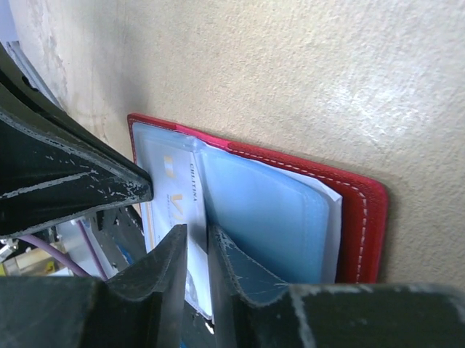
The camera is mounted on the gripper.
Relative to the end effector, the red card holder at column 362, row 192 falls on the right.
